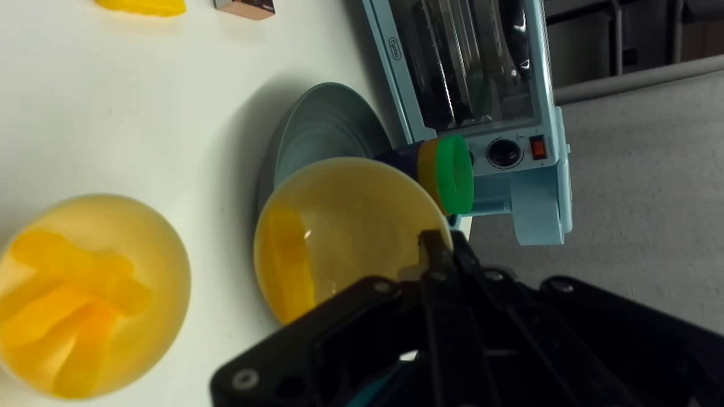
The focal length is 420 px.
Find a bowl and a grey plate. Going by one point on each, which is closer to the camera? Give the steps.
Bowl: at (348, 212), depth: about 17.8 cm
Grey plate: at (330, 128), depth: about 39.9 cm
Depths: 17.8 < 39.9
Closer: bowl
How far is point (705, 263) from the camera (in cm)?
116.9
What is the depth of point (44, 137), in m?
0.191
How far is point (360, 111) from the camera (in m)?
0.420
